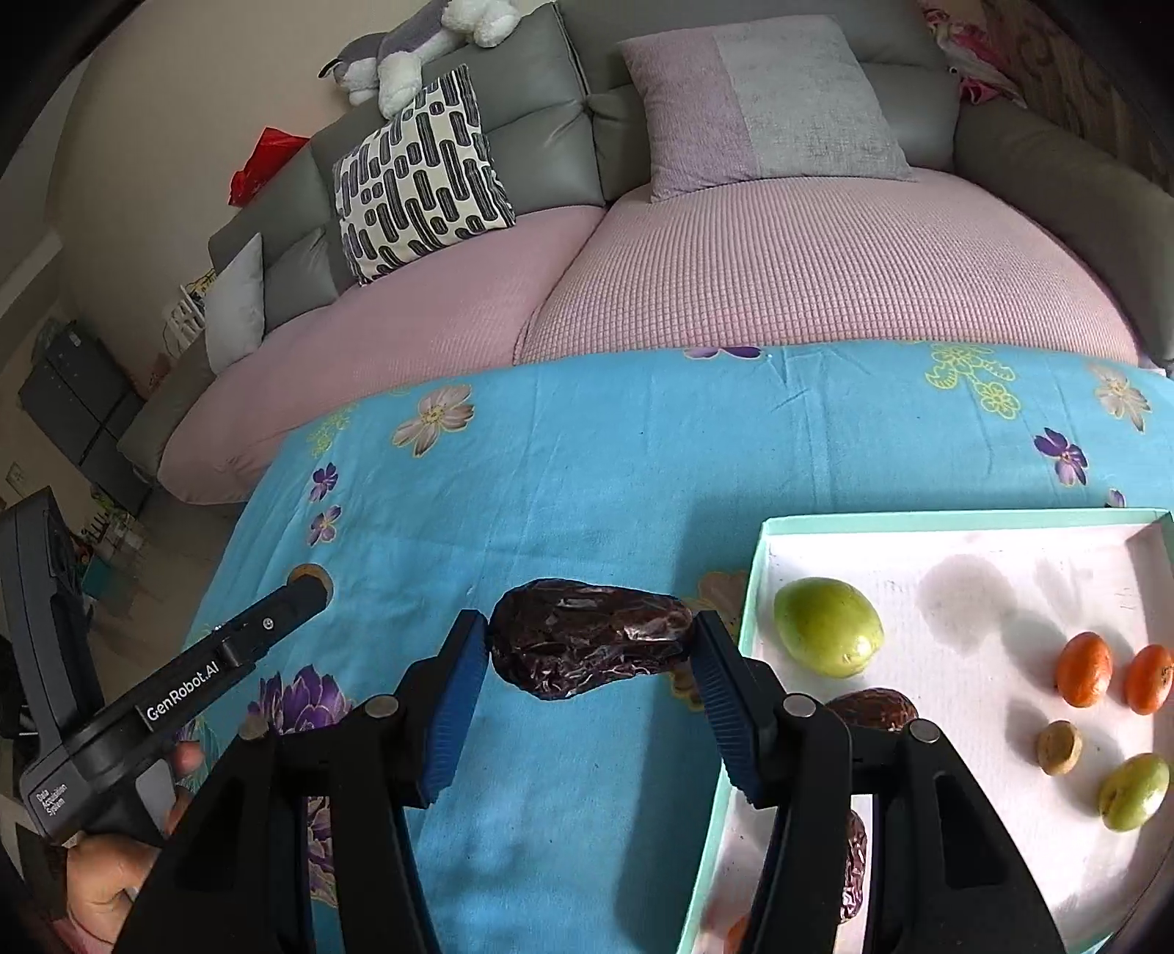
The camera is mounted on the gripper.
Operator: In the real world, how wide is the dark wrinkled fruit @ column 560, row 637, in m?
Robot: 0.027m
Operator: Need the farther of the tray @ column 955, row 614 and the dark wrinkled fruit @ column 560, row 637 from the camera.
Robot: the tray
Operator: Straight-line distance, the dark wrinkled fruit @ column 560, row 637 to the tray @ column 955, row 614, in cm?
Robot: 18.9cm
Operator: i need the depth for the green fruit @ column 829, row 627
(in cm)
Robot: 15.1cm
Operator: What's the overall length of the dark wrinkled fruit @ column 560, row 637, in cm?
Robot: 5.0cm
